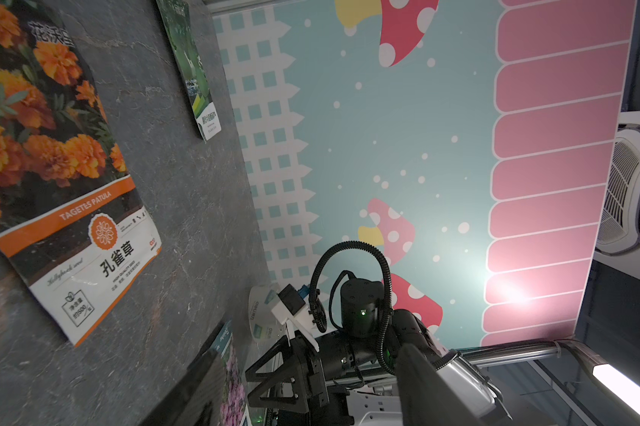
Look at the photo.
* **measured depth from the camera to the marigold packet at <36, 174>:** 5.5 inches
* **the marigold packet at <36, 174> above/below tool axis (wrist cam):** Up 1.8 inches
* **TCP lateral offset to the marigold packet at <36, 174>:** Left 5.9 inches
